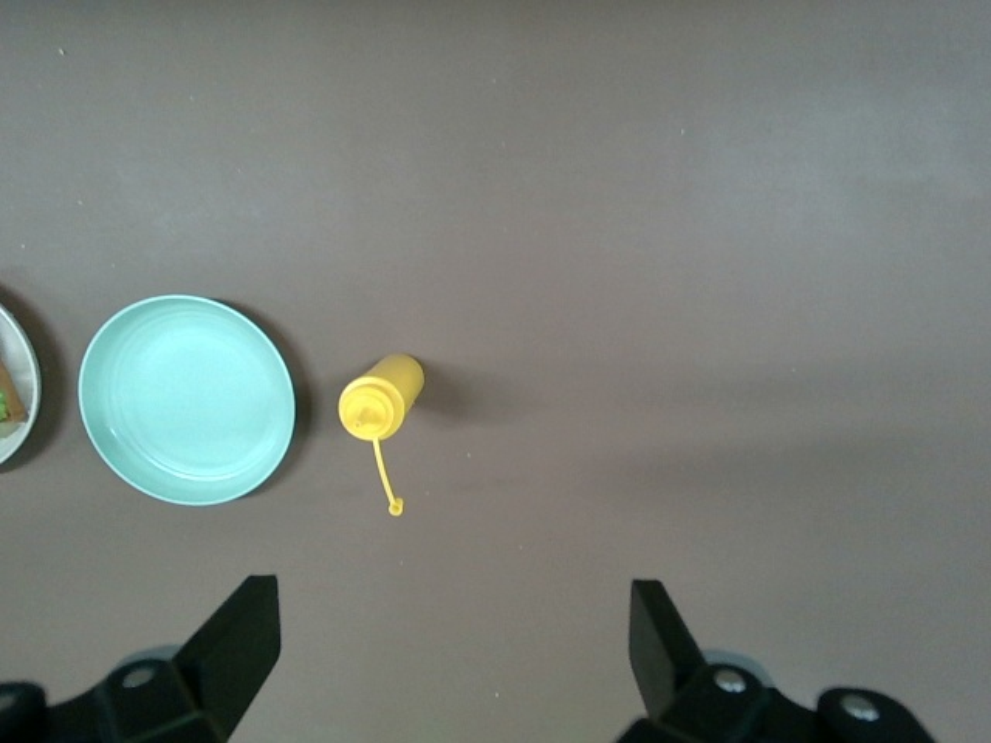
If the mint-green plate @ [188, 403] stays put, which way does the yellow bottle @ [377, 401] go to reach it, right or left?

left

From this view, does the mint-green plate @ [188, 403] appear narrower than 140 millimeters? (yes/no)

no

